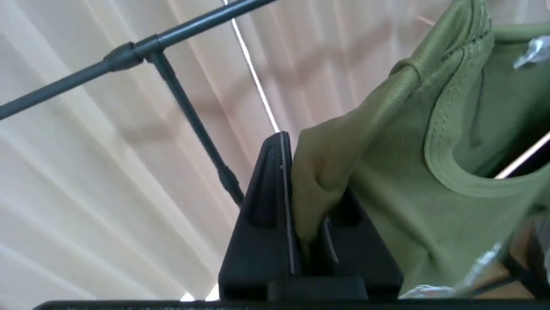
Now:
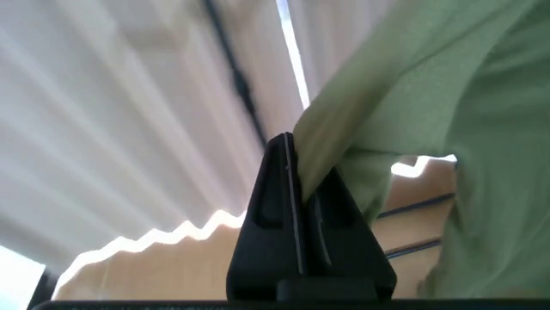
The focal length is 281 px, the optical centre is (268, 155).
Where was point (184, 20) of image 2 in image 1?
[176, 117]
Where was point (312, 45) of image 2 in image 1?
[292, 126]
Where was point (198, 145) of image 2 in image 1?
[195, 221]
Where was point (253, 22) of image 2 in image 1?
[237, 113]
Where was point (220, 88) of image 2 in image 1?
[212, 169]
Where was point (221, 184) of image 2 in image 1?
[220, 256]
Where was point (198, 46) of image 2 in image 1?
[189, 136]
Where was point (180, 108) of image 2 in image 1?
[177, 189]
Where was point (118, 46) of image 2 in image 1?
[118, 142]
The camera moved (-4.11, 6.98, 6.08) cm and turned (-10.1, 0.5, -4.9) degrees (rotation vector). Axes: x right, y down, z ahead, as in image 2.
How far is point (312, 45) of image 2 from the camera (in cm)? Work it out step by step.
Match in image 1: (292, 126)
Lens distortion: small
Corrected for the turn = (292, 126) rotated by (10.1, -0.5, 4.9) degrees = (295, 77)
Disparity in y = 77 - 45 = 32 px
Pixels from centre = 77 - 155 = -78 px
Depth = (focal length * move down - pixels from centre * move ahead) / disparity = (281 * 6.98 - (-78) * 6.08) / 32 = (1961.38 - (-474.24)) / 32 = 2435.62 / 32 = 76.1 cm
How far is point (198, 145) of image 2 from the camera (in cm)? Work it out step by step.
Match in image 1: (195, 221)
Lens distortion: small
Corrected for the turn = (195, 221) rotated by (10.1, -0.5, 4.9) degrees = (191, 164)
Disparity in y = 164 - 145 = 19 px
Pixels from centre = 164 - 155 = 9 px
Depth = (focal length * move down - pixels from centre * move ahead) / disparity = (281 * 6.98 - 9 * 6.08) / 19 = (1961.38 - 54.72) / 19 = 1906.66 / 19 = 100.4 cm
